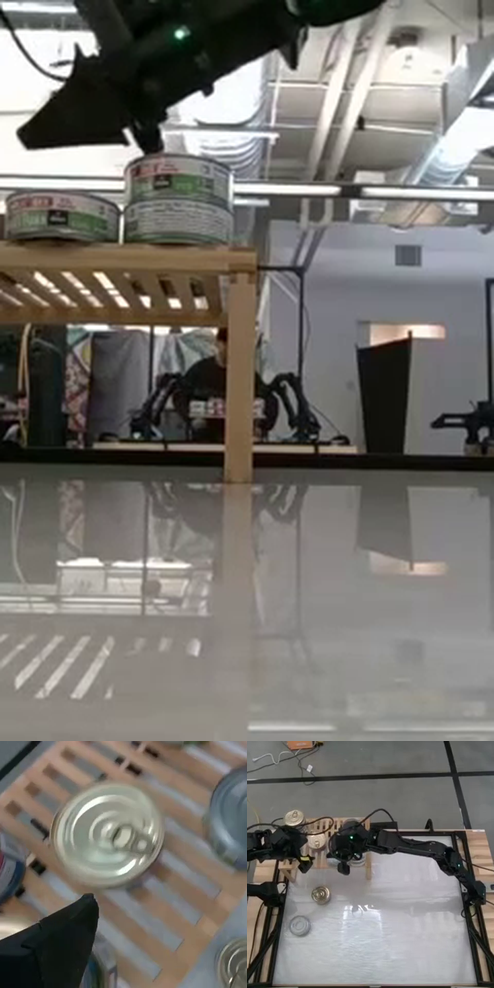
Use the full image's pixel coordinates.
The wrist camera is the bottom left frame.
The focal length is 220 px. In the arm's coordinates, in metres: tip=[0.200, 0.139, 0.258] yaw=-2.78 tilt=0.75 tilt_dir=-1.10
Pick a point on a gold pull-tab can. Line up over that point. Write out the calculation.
Gold pull-tab can: pixel (107, 834)
Where the gripper would land: (176, 926)
Error right in the image ≈ -0.049 m
Error up in the image ≈ 0.062 m
Image right, in the arm's axes = (cos(yaw), sin(yaw)) = (cos(-2.78), sin(-2.78)) = (-0.935, -0.354)
Image up, in the arm's axes = (-sin(yaw), cos(yaw)) = (0.354, -0.935)
Move = error right × image right + error up × image up = -0.049 × (-0.935, -0.354) + 0.062 × (0.354, -0.935) = (0.068, -0.041) m
Goal = tip + move = (0.200, 0.139) + (0.068, -0.041) = (0.268, 0.098) m
Length of the move = √(0.068² + (-0.041)²) = 0.079 m
Lined up already (within 0.02 m)? 0.079 ≥ 0.02, so no
